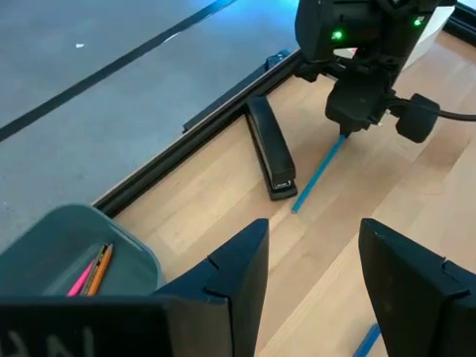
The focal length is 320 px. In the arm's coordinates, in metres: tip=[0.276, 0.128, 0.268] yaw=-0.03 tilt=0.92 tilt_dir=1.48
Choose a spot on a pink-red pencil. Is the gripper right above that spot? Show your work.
Pink-red pencil: pixel (85, 275)
Spot straight below the gripper: (274, 338)
Offset right in the picture ~ -0.215 m
Offset up in the picture ~ 0.061 m
Picture right, in the arm's axes = (cos(yaw), sin(yaw)) = (cos(-0.03), sin(-0.03)) = (1.000, -0.030)
Picture up, in the arm's axes = (-sin(yaw), cos(yaw)) = (0.030, 1.000)
Move = offset right * picture right + offset up * picture up = -0.215 * (1.000, -0.030) + 0.061 * (0.030, 1.000) = (-0.213, 0.067) m
Goal = tip + move = (0.276, 0.128) + (-0.213, 0.067) = (0.063, 0.195) m
Length of the move = sqrt((-0.213)**2 + 0.067**2) = 0.223 m
Lined up (within 0.02 m)? 0.223 >= 0.02, so no
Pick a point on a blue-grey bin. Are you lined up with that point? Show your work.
Blue-grey bin: pixel (55, 247)
Spot straight below the gripper: (274, 338)
Offset right in the picture ~ -0.237 m
Offset up in the picture ~ 0.079 m
Picture right, in the arm's axes = (cos(yaw), sin(yaw)) = (cos(-0.03), sin(-0.03)) = (1.000, -0.030)
Picture up, in the arm's axes = (-sin(yaw), cos(yaw)) = (0.030, 1.000)
Move = offset right * picture right + offset up * picture up = -0.237 * (1.000, -0.030) + 0.079 * (0.030, 1.000) = (-0.235, 0.086) m
Goal = tip + move = (0.276, 0.128) + (-0.235, 0.086) = (0.041, 0.214) m
Length of the move = sqrt((-0.235)**2 + 0.086**2) = 0.250 m
Lined up (within 0.02 m)? 0.250 >= 0.02, so no
